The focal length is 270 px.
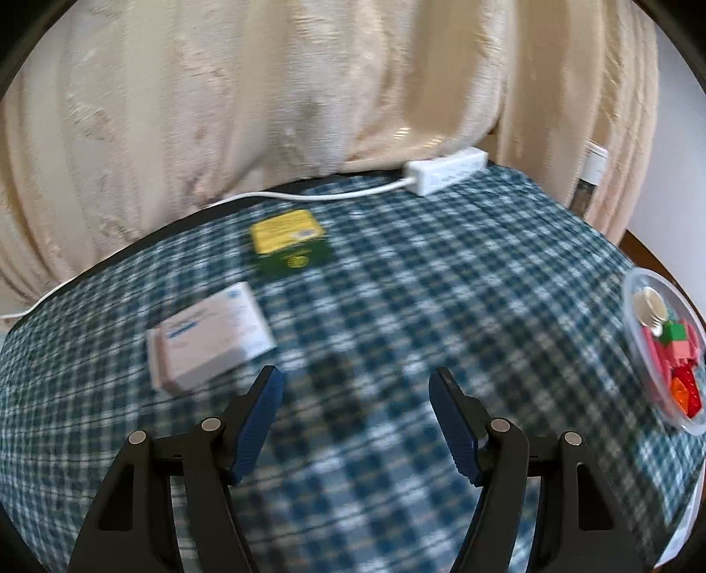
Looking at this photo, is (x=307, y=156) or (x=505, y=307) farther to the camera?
(x=307, y=156)

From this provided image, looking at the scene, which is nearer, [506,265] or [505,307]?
[505,307]

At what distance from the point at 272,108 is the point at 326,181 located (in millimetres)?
146

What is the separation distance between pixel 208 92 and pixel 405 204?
0.990 ft

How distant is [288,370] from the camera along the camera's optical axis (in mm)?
184

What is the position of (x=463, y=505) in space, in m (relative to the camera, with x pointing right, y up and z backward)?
(0.064, -0.121, -0.115)

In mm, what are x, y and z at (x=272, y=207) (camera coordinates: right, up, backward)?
(-112, 125, -345)

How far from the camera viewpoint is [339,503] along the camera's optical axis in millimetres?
123

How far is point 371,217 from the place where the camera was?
312 mm

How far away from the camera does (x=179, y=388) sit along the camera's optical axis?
6.46 inches

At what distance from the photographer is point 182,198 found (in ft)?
1.050

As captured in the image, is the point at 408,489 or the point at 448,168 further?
the point at 448,168

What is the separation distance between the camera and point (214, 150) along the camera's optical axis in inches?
11.44

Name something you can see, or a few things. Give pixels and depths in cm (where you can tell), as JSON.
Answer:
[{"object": "white medicine box", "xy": [208, 337], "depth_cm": 18.2}, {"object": "bowl", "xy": [633, 309]}, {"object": "white power strip", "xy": [446, 176], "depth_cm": 35.3}]

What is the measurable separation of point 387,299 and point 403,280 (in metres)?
0.027

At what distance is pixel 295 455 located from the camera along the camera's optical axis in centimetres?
14.2

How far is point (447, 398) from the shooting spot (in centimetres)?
9.1

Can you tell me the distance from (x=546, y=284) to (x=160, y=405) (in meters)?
0.365
